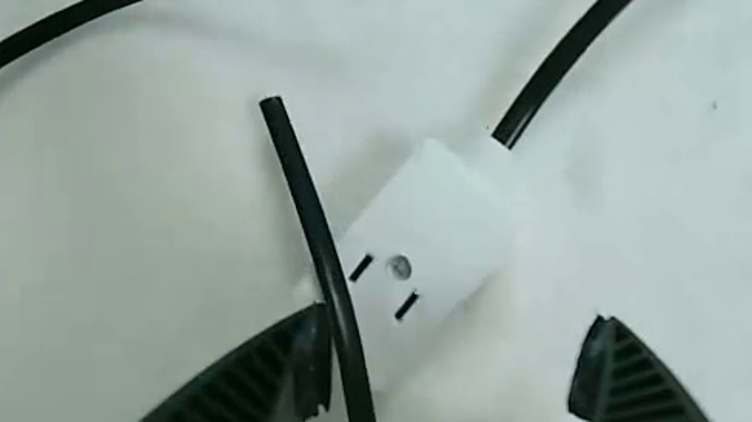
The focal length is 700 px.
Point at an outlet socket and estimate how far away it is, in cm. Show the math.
Pixel: (427, 237)
Endpoints: (367, 205), (470, 295)
Apparent size = √((470 − 367)² + (295 − 205)²) = 137 px
Actual size ≈ 3.1 cm
Distance = focal length × actual size / apparent size = 700 × 3.1 / 137 = 15.8 cm
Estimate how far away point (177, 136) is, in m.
0.18
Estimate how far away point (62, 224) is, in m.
0.19
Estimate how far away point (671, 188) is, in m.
0.15
